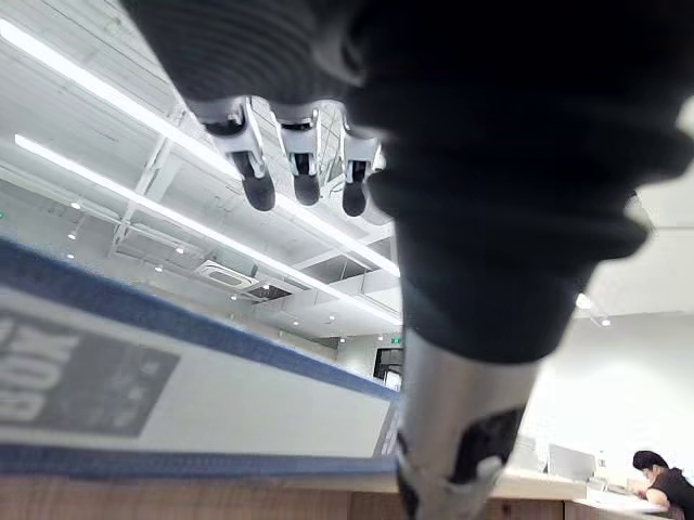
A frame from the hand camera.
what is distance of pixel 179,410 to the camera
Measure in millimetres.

112 millimetres

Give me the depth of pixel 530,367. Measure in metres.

0.058 metres

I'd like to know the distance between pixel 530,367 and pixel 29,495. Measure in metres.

0.117 metres

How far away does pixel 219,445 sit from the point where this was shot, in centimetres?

10.4 centimetres

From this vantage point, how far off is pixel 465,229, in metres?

0.049 metres

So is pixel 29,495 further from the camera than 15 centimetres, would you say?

no

